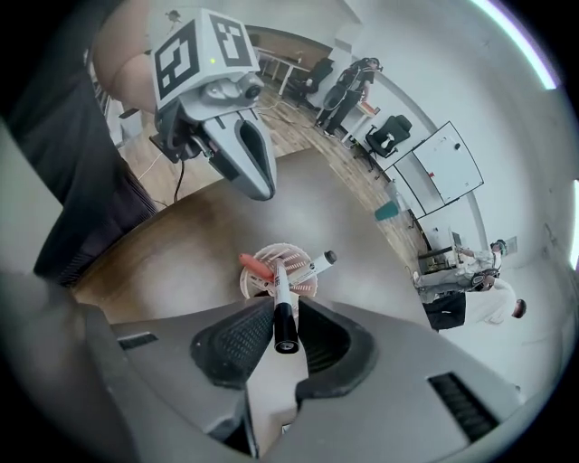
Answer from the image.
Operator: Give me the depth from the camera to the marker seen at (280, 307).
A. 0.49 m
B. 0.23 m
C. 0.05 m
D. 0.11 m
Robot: D.
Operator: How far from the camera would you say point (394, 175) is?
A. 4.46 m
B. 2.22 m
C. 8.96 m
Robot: B.
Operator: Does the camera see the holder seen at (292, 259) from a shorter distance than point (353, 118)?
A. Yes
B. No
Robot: A.
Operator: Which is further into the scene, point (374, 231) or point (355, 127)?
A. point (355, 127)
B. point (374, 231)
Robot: A.
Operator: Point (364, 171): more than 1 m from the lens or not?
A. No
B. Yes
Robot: B.
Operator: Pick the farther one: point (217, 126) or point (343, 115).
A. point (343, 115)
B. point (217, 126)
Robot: A.
